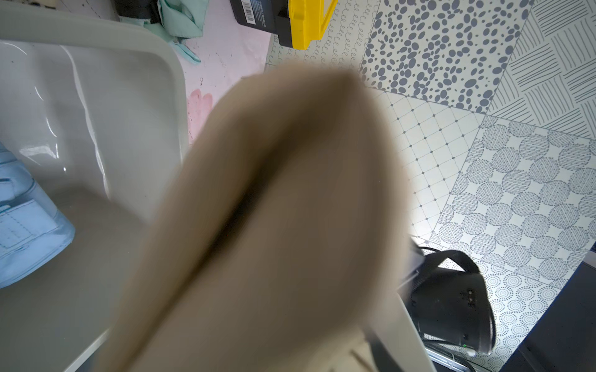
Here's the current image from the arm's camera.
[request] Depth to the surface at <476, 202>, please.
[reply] ~57.7 centimetres
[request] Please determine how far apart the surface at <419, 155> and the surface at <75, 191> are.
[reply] ~71.5 centimetres
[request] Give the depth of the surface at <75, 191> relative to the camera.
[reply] ~24.5 centimetres
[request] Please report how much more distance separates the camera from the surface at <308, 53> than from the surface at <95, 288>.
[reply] ~44.2 centimetres
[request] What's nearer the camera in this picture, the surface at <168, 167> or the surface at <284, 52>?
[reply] the surface at <168, 167>
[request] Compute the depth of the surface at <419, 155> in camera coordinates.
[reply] ~59.8 centimetres
